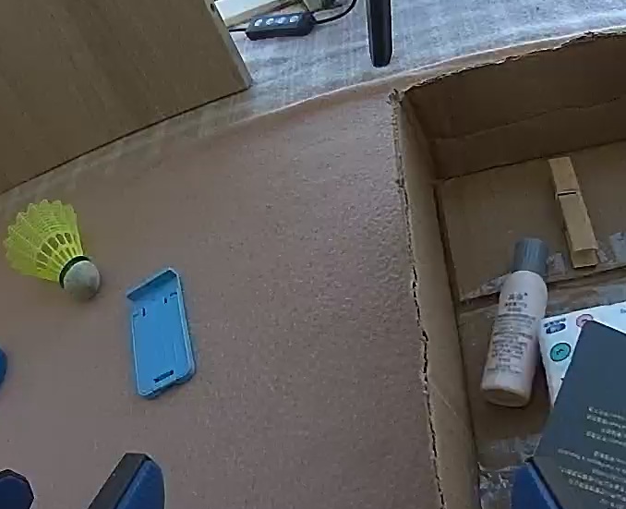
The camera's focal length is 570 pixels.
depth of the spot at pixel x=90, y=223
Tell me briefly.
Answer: In camera coordinates, the spot at pixel x=90, y=223 has a depth of 0.431 metres.
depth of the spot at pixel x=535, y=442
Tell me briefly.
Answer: In camera coordinates, the spot at pixel x=535, y=442 has a depth of 0.199 metres.
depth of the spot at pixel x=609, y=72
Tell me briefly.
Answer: In camera coordinates, the spot at pixel x=609, y=72 has a depth of 0.244 metres.
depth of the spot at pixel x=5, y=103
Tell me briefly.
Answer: In camera coordinates, the spot at pixel x=5, y=103 has a depth of 0.476 metres.
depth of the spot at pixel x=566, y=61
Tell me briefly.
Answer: In camera coordinates, the spot at pixel x=566, y=61 has a depth of 0.244 metres.
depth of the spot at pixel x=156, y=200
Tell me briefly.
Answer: In camera coordinates, the spot at pixel x=156, y=200 has a depth of 0.407 metres.
